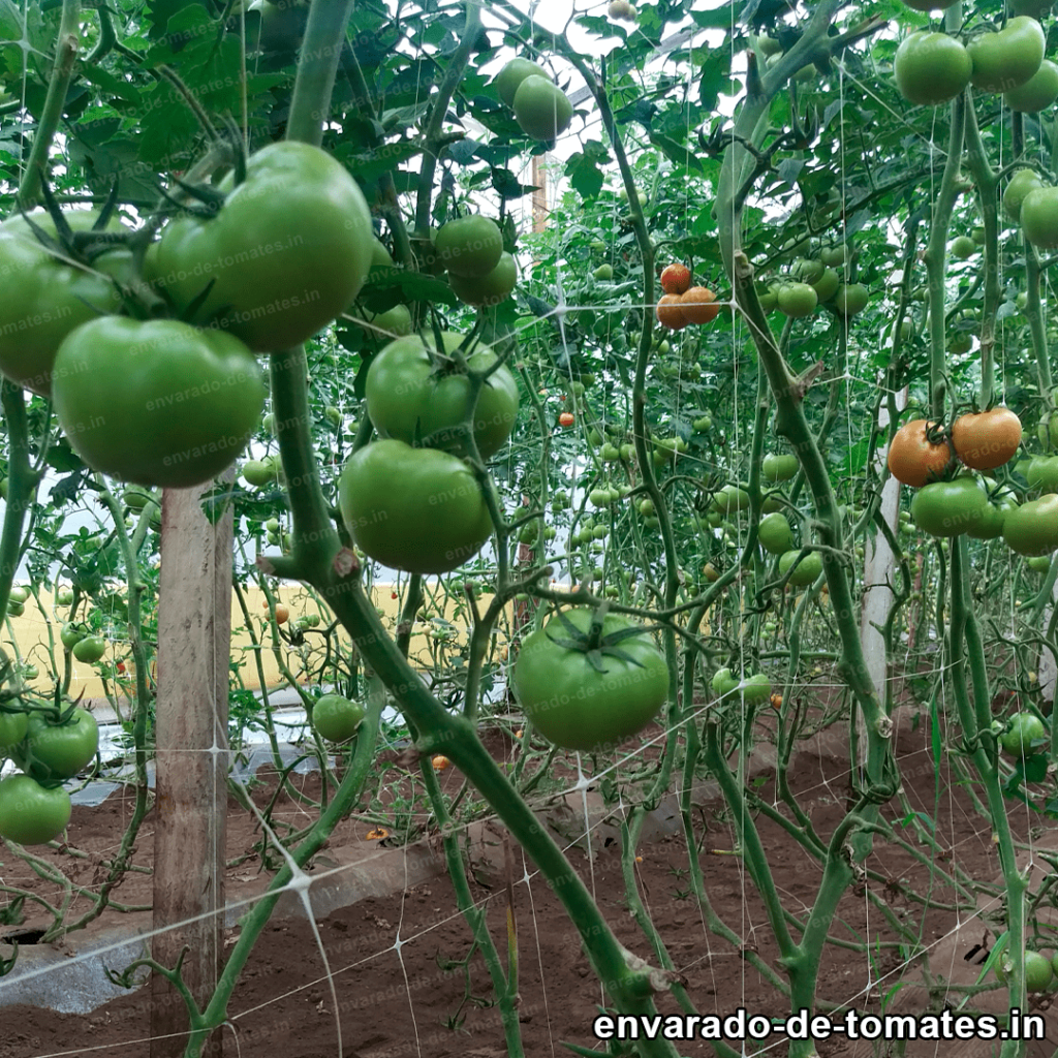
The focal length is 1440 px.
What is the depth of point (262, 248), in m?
0.632
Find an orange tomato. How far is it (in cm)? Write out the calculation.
Location: (986, 438)
Endpoints: (955, 447), (1020, 427)
Size in pixels = √((1020 - 955)² + (447 - 427)²) = 68 px
Physical size ≈ 5.7 cm
Depth = focal length × physical size / size in pixels = 1440 × 5.7 / 68 = 120.7 cm
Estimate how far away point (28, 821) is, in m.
1.181
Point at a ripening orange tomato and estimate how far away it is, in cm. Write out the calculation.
Location: (916, 454)
Endpoints: (916, 419), (918, 488)
Size in pixels = √((918 - 916)² + (488 - 419)²) = 69 px
Physical size ≈ 6.0 cm
Depth = focal length × physical size / size in pixels = 1440 × 6.0 / 69 = 125.2 cm
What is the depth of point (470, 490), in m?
0.747
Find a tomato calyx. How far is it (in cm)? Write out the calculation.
Location: (596, 640)
Endpoints: (548, 628), (642, 663)
Size in pixels = √((642 - 548)² + (663 - 628)²) = 100 px
Physical size ≈ 5.6 cm
Depth = focal length × physical size / size in pixels = 1440 × 5.6 / 100 = 80.6 cm
